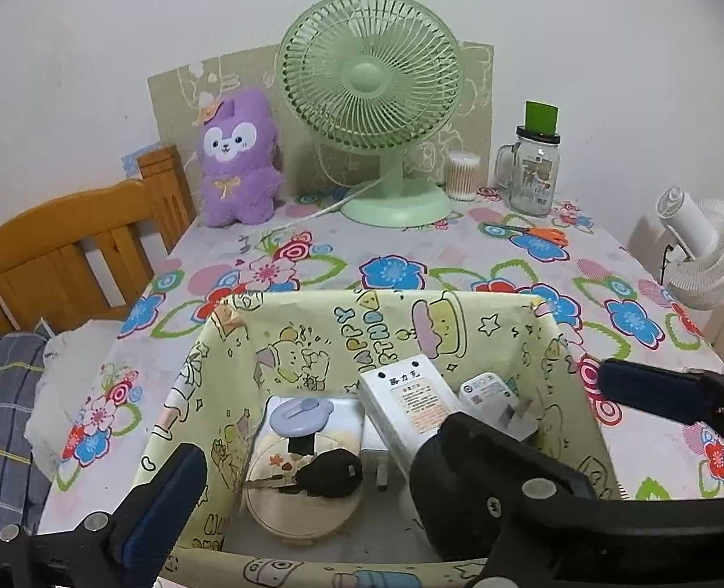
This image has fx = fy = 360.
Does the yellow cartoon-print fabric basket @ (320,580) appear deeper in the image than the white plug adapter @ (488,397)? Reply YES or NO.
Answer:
NO
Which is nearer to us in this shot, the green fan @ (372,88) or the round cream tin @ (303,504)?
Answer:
the round cream tin
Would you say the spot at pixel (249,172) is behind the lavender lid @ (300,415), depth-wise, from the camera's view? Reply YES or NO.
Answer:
YES
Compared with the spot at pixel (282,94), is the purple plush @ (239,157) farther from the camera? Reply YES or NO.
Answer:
YES
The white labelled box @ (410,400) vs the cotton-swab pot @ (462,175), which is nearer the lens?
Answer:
the white labelled box
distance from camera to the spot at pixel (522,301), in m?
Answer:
0.198 m
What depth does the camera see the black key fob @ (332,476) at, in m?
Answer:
0.187 m
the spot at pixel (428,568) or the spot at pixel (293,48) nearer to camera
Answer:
the spot at pixel (428,568)
